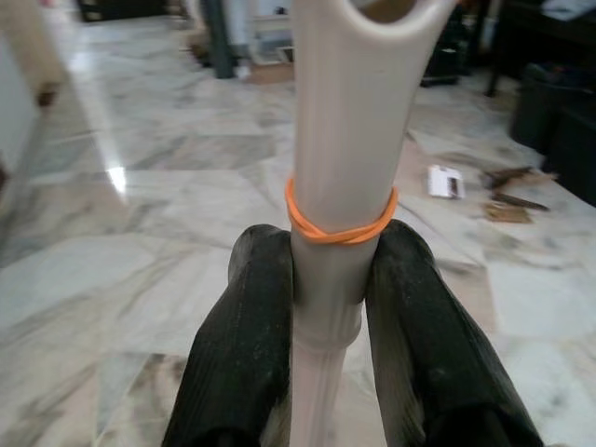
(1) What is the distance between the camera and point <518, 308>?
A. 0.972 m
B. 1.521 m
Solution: A. 0.972 m
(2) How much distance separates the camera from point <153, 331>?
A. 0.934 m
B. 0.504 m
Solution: A. 0.934 m
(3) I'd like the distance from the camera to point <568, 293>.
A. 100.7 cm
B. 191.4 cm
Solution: A. 100.7 cm
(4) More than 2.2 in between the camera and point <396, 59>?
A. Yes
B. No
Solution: A. Yes
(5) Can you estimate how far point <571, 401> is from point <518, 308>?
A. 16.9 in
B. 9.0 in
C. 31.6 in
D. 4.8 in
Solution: B. 9.0 in
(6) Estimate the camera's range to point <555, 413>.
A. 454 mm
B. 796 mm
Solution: B. 796 mm
